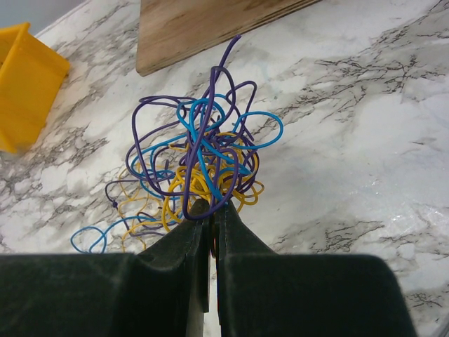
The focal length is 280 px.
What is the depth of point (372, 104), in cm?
21.9
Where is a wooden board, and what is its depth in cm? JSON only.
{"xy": [177, 28], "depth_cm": 34.0}
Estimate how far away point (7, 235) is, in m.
0.370
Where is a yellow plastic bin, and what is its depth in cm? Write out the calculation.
Position in the image: (33, 70)
Opposite edges: (35, 38), (35, 142)
Apparent size = 142 − 38 = 104 px
Actual size ≈ 15.0 cm
Depth = focal length × actual size / apparent size = 280 × 15.0 / 104 = 40.4 cm
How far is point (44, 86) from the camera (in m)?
0.416
